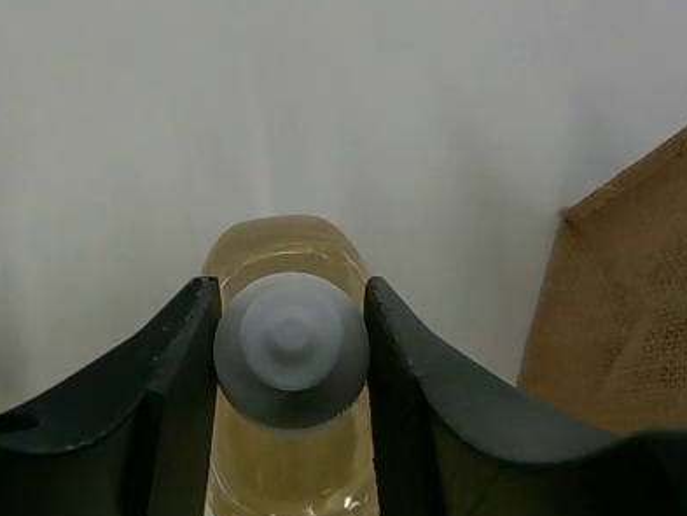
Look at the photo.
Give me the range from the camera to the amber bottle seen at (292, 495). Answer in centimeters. 15.8 centimeters.
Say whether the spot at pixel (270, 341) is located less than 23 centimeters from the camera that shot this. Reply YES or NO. YES.
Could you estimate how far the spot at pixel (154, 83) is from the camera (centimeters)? 34.5 centimeters.
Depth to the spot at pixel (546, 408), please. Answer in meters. 0.084 meters.
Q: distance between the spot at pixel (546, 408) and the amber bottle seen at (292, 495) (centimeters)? 8.9 centimeters.
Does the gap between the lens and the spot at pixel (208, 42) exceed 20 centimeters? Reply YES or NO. YES.
